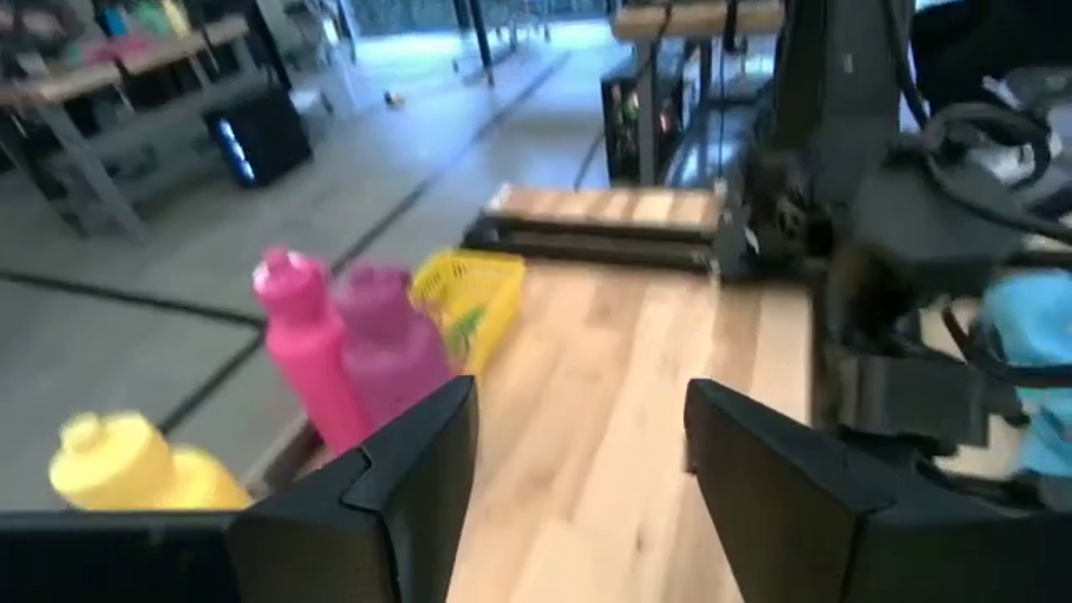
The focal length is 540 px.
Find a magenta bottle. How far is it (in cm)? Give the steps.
Location: (396, 360)
Endpoints: (344, 358), (426, 316)
Apparent span = sqrt((426 - 344)^2 + (358 - 316)^2) = 92 px
Physical span ≈ 6.3 cm
Distance = focal length * physical span / apparent span = 540 * 6.3 / 92 = 37.0 cm
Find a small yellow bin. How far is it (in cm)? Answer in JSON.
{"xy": [466, 282], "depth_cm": 64.2}
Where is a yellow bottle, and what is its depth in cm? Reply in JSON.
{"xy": [118, 469], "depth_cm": 26.7}
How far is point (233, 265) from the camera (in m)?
2.708
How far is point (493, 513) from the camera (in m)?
0.420
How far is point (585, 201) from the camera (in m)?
0.793
